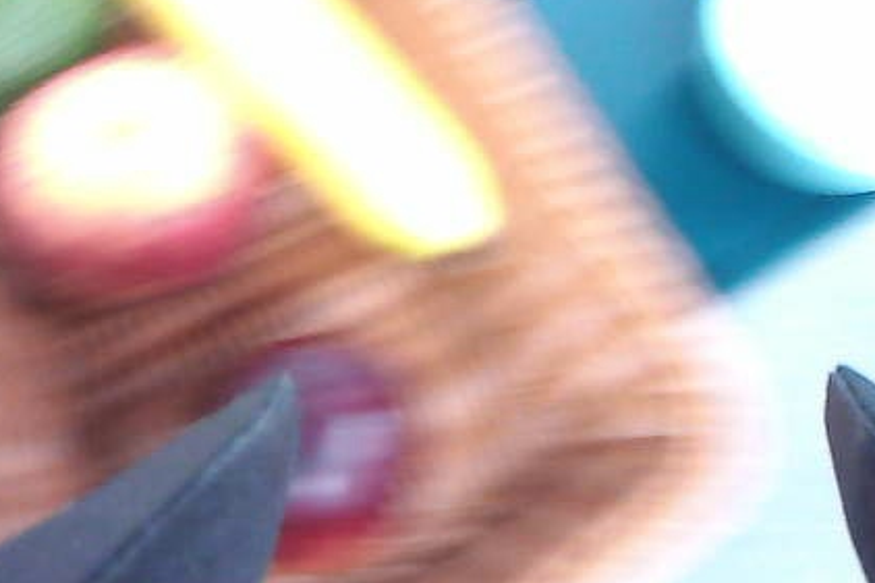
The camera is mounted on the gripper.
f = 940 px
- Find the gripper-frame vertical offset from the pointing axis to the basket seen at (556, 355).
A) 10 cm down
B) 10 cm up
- A)
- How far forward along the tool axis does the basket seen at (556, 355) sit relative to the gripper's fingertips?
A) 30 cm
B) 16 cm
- B)
